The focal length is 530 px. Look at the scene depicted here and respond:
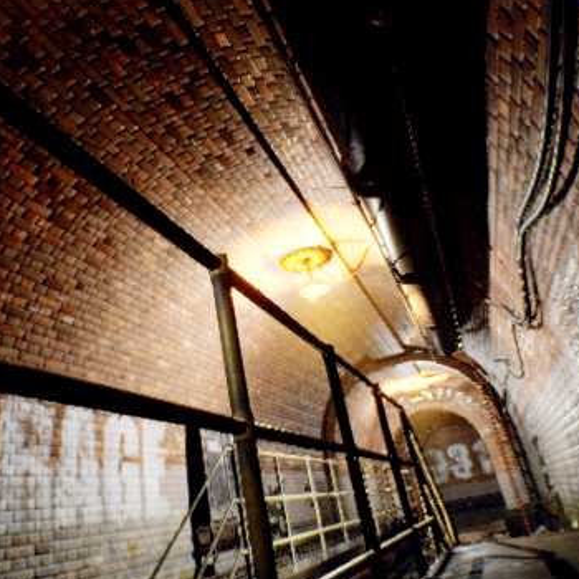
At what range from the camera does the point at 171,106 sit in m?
4.39

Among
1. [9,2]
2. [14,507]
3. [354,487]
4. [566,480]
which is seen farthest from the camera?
[566,480]

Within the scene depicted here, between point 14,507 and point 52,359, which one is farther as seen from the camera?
point 52,359

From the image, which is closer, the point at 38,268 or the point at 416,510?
the point at 38,268

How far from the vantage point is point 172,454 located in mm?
6858

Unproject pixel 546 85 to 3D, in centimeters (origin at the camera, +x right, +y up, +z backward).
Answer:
(104, 83, -224)

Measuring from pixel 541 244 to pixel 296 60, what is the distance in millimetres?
2058

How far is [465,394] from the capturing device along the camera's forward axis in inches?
729

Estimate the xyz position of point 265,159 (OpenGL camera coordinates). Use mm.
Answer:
(-253, 1288, -5290)

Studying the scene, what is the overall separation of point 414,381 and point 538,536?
41.8 feet

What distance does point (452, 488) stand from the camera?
31.4m

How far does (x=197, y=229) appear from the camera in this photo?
20.4 feet

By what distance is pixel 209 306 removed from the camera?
741 cm

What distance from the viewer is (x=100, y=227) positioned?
17.2ft

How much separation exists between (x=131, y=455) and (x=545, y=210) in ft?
16.3

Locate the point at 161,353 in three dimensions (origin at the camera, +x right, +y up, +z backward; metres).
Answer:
(-1.69, -0.84, -6.83)

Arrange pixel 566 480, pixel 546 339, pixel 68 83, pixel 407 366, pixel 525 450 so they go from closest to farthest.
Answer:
pixel 68 83, pixel 546 339, pixel 566 480, pixel 525 450, pixel 407 366

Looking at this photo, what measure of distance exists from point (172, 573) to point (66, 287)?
361 centimetres

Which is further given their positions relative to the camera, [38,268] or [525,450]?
[525,450]

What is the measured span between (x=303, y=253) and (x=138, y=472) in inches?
138

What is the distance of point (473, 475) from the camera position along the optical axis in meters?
31.3

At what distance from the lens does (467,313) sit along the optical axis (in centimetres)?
838

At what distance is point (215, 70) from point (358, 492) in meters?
3.40
